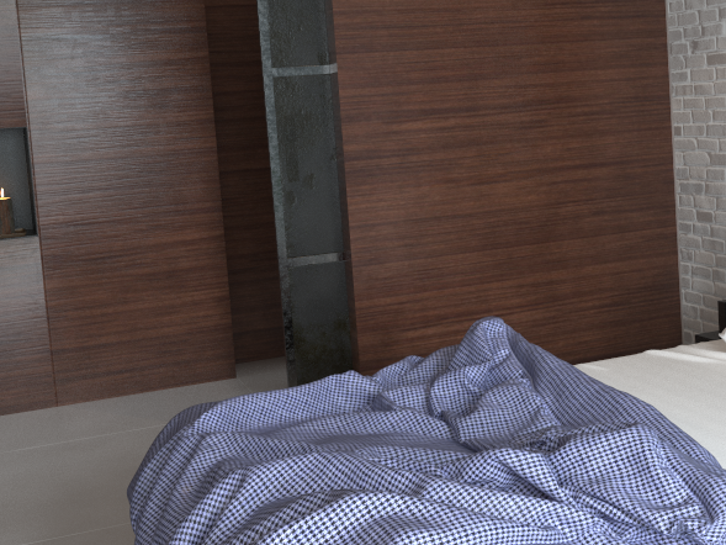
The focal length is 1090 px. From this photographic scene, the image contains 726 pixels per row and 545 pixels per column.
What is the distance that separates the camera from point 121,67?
5070 millimetres

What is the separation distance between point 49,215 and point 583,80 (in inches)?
97.7

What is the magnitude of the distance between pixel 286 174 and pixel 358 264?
1.47ft

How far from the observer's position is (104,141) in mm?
5086

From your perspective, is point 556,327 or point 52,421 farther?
point 52,421

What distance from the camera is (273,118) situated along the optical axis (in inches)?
164

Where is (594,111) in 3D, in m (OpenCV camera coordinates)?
(0.98, -0.68, 4.54)

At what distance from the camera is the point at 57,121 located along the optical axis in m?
5.01

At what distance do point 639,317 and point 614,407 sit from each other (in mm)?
2433

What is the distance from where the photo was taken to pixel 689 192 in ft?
15.2

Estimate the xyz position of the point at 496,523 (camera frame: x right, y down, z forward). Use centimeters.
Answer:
(22, 41, 181)

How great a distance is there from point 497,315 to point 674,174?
3.39ft

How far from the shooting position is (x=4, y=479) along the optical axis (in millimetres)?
4184

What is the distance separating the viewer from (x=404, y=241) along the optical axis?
4319mm

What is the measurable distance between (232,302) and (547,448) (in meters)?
3.70

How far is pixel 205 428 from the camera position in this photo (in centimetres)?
262

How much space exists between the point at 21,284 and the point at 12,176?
598 millimetres

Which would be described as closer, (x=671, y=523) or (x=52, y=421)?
(x=671, y=523)

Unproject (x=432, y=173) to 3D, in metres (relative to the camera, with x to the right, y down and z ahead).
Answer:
(0.28, -0.40, 4.33)

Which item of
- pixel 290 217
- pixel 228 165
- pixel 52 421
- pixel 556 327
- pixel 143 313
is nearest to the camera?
pixel 290 217

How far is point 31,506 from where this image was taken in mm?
3863

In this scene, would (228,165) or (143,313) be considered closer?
(143,313)

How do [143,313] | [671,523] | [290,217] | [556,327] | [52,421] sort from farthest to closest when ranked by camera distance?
[143,313], [52,421], [556,327], [290,217], [671,523]
